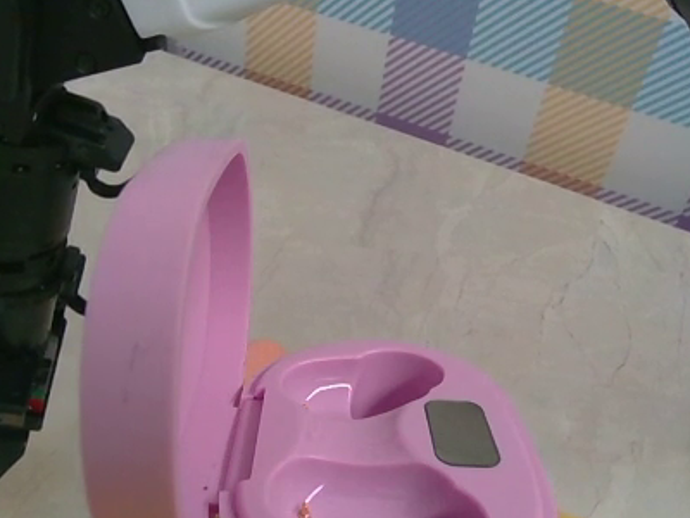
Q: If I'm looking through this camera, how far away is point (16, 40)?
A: 0.189 m
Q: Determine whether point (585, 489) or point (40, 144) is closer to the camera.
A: Point (40, 144)
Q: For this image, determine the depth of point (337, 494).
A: 0.080 m
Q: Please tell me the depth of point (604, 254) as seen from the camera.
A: 0.590 m
